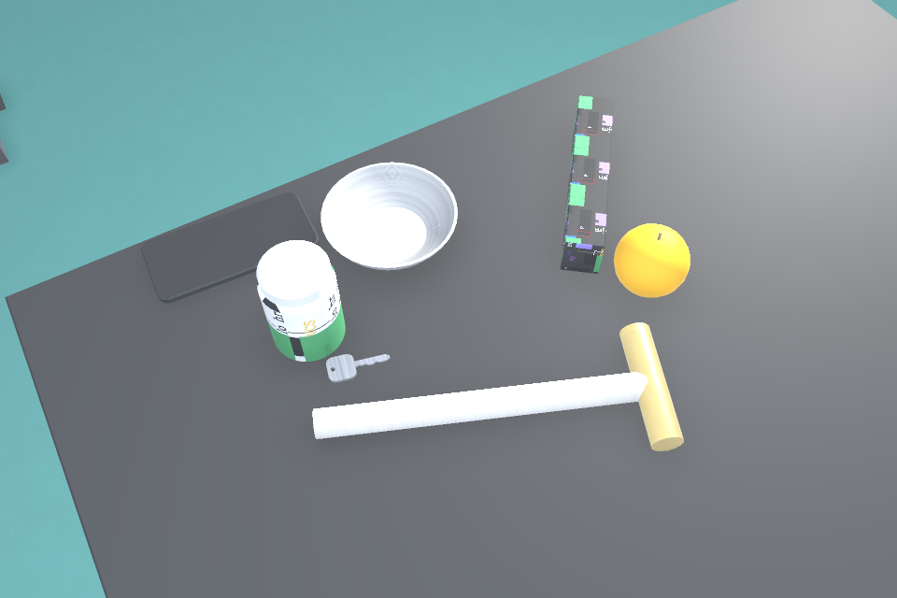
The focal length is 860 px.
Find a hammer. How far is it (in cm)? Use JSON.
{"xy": [526, 400], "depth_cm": 70.9}
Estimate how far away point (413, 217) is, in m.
0.844
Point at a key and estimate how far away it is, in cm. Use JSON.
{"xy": [348, 366], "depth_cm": 75.1}
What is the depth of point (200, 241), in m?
0.822
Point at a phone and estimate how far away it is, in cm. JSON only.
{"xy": [223, 246], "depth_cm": 81.9}
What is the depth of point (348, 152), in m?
2.104
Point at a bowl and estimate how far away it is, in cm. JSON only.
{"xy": [389, 216], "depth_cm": 84.5}
